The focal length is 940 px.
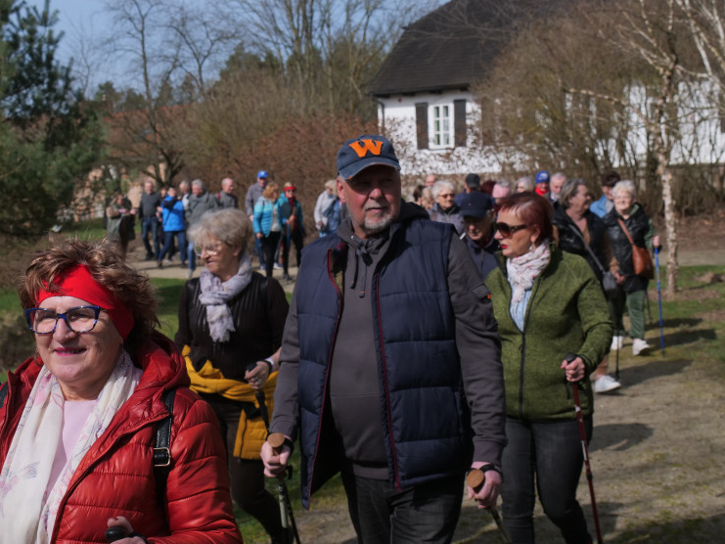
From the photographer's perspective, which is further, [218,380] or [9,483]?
[218,380]

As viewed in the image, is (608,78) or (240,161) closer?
(608,78)

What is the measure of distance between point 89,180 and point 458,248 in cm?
1579

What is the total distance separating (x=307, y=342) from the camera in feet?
11.9

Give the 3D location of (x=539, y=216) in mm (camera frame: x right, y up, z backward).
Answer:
(918, 286, -4895)

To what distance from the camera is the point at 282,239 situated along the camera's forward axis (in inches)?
730

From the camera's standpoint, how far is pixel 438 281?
3478mm

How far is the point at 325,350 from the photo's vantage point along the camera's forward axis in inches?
139

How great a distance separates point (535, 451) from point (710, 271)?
550 inches

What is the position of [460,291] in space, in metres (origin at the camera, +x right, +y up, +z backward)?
(0.36, -0.07, -3.47)

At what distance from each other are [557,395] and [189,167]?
118ft

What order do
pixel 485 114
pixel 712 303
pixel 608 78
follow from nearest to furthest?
1. pixel 712 303
2. pixel 608 78
3. pixel 485 114

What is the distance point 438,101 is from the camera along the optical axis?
1582 inches

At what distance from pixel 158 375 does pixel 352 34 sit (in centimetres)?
3802

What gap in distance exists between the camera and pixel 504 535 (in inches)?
151

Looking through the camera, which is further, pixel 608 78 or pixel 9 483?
pixel 608 78

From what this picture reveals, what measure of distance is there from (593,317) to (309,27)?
3349cm

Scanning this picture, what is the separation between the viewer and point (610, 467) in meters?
7.12

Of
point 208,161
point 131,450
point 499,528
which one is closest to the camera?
point 131,450

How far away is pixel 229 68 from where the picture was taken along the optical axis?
1388 inches

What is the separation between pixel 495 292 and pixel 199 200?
13786mm

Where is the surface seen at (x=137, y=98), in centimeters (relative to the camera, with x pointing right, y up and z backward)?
(-938, 723, -3901)

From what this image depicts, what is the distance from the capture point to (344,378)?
3.49 m
